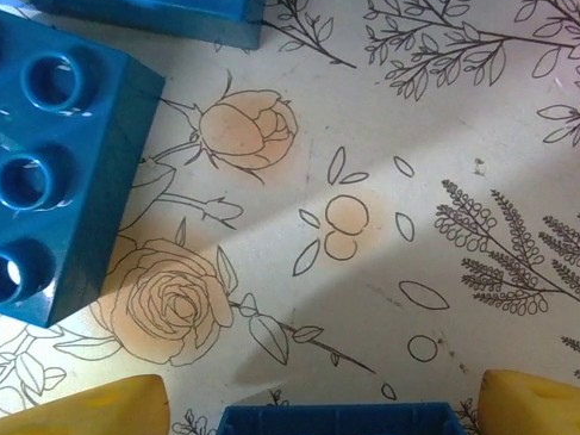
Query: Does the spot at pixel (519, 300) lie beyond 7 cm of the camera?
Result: yes
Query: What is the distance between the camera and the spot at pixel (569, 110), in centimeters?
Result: 9.0 cm
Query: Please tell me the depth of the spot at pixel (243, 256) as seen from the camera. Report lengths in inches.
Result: 3.8 in
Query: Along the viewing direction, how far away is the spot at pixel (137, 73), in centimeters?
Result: 8.1 cm
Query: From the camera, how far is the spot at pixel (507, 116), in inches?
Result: 3.6 in
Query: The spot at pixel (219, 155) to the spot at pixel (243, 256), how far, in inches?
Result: 0.8 in
